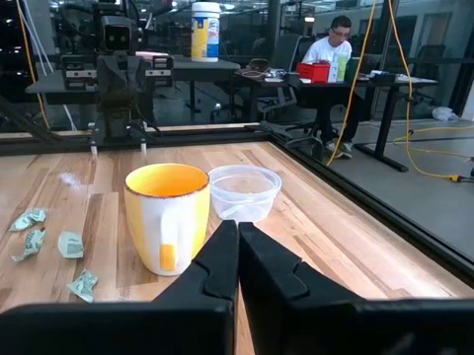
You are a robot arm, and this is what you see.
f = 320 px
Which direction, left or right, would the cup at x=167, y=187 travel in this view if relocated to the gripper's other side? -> right
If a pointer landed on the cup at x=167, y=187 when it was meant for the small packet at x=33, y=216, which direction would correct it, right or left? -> left
